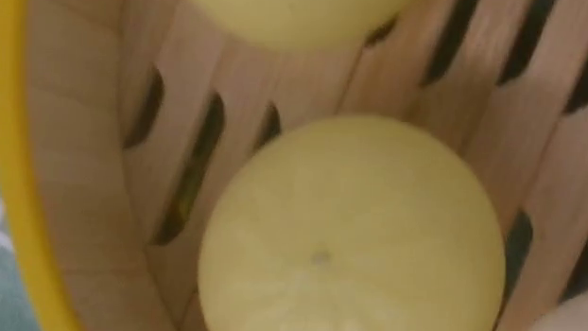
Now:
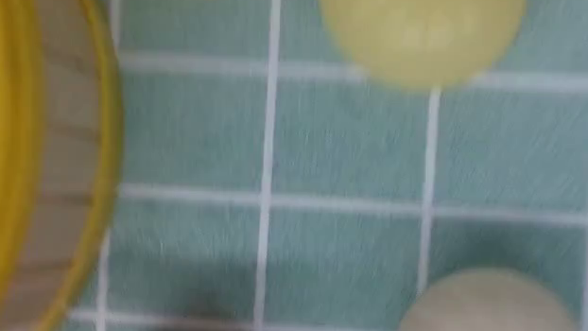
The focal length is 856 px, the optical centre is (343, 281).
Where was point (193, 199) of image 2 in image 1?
out of view
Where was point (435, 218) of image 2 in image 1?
out of view
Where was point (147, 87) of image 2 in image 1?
out of view
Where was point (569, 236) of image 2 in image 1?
out of view
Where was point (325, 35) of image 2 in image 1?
out of view
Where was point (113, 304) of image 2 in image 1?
out of view
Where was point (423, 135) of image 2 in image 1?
out of view
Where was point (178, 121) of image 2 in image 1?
out of view
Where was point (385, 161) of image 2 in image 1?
out of view
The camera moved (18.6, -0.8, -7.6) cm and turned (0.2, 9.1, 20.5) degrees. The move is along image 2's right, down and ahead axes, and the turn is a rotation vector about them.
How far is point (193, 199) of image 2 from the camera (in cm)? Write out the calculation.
In image 1: out of view, so can't triangulate
Estimated depth ≈ 26.2 cm
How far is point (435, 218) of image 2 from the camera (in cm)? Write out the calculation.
In image 1: out of view, so can't triangulate
Estimated depth ≈ 25.4 cm
